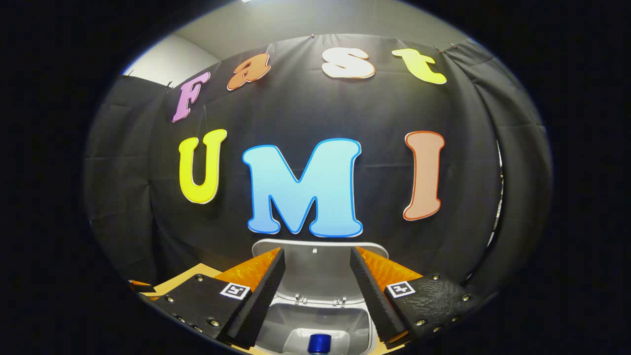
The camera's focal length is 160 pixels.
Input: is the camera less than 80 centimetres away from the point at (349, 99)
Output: yep
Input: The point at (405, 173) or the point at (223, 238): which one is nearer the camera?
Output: the point at (405, 173)
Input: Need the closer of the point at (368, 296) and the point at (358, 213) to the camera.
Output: the point at (368, 296)
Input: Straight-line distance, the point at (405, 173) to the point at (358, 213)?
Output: 17.6 centimetres
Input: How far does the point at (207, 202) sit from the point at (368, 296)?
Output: 58.4 centimetres
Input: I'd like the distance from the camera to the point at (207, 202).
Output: 46.9 centimetres
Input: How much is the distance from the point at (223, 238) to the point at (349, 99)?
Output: 67.3 centimetres
